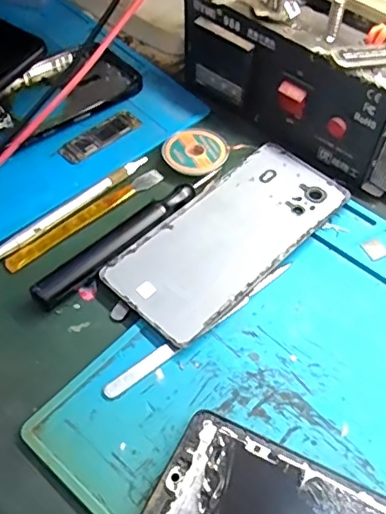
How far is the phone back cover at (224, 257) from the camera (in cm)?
34.7
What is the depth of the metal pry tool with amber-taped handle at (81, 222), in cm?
35.6
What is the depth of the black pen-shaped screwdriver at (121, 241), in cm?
34.2
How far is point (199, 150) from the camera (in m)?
0.38
